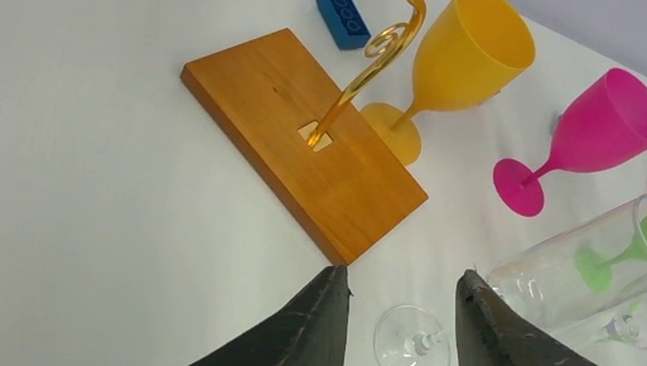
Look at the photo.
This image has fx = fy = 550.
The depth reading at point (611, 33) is 834 mm.
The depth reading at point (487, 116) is 640 mm.
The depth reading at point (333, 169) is 477 mm.
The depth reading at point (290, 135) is 476 mm.
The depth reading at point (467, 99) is 447 mm.
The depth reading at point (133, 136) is 437 mm.
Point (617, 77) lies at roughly 488 mm from the camera.
